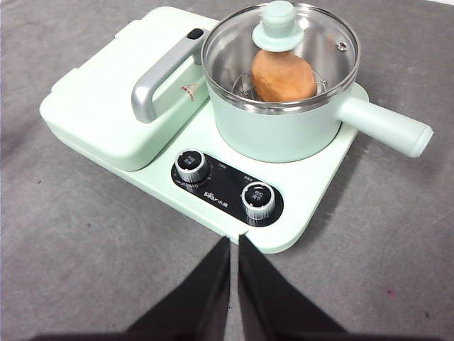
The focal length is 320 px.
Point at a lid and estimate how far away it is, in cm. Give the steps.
Pixel: (328, 46)
Edge pixels: (203, 66), (359, 48)
Span in pixels = √((359 − 203)² + (66 − 48)²) = 157 px
Real span ≈ 15.3 cm
Distance from the camera = focal length × real span / span in pixels = 320 × 15.3 / 157 = 31.2 cm
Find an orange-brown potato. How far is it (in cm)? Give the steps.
Pixel: (282, 76)
Edge pixels: (252, 76), (313, 76)
Span in pixels = 313 − 252 = 61 px
Real span ≈ 6.3 cm
Distance from the camera = focal length × real span / span in pixels = 320 × 6.3 / 61 = 33.0 cm
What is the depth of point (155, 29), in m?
0.46
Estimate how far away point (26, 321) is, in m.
0.34
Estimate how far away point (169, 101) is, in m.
0.37
